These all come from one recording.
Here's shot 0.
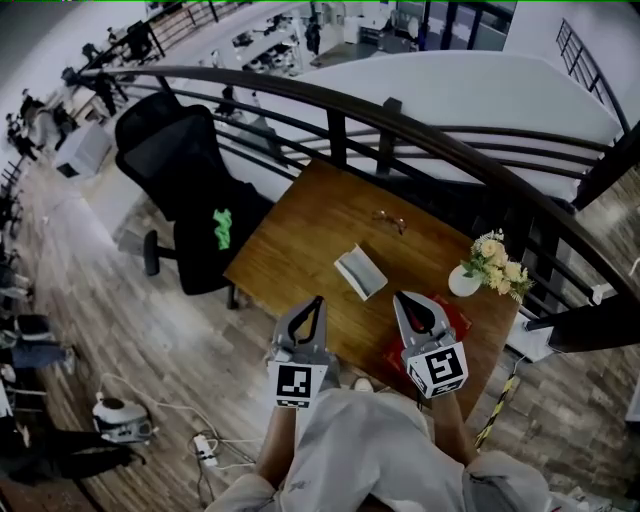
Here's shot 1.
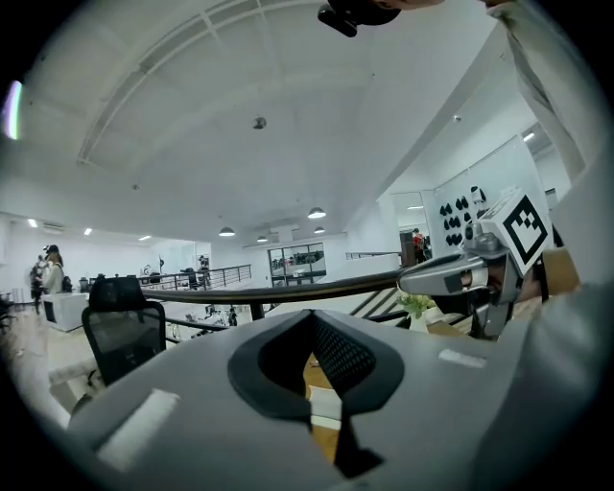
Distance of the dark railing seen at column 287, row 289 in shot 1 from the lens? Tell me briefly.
Roughly 2.2 feet.
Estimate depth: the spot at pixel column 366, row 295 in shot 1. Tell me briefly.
6.6 feet, roughly.
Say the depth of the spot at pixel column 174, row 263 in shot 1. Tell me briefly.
It's 12.1 feet away.
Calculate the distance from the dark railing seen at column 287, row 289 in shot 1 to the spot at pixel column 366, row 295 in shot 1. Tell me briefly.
5.7 feet
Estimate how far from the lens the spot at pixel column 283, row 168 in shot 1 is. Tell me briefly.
Close to 10.7 feet.
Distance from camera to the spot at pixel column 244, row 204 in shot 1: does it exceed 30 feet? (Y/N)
N
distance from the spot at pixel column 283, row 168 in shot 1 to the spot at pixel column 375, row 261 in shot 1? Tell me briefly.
About 9.5 feet.
